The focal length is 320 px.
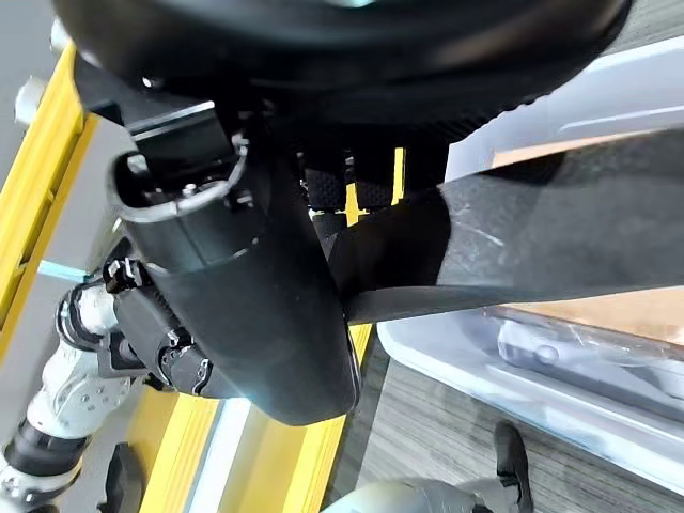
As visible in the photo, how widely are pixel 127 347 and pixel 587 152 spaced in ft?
0.989

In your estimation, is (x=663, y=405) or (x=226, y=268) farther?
(x=663, y=405)

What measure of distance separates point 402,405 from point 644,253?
950mm

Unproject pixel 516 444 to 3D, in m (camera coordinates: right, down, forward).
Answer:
(0.368, 0.374, 0.679)

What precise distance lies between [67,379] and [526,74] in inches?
14.16

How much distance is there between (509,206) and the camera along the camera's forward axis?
7.5 cm

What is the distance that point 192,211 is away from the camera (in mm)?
54

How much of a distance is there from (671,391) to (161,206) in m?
0.648

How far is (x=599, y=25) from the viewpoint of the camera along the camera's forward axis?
0.050 m

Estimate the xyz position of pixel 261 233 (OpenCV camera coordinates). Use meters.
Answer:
(-0.016, -0.006, 0.063)

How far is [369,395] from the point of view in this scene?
3.323 ft

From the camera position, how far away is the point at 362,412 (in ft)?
3.319

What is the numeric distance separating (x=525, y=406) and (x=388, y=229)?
29.6 cm

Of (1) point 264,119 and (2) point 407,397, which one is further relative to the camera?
(2) point 407,397

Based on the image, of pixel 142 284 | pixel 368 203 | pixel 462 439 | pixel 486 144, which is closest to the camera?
pixel 368 203

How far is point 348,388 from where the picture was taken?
0.101 metres

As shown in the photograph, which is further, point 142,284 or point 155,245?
point 142,284

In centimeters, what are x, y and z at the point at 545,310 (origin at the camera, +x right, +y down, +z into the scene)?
(25.1, 5.4, 39.8)

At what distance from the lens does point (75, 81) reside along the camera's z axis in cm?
5.4

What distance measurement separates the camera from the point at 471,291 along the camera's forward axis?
7.6cm

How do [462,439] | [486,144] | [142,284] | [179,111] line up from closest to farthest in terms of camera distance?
[179,111] → [142,284] → [486,144] → [462,439]

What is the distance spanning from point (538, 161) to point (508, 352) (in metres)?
0.629

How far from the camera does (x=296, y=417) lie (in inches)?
3.90
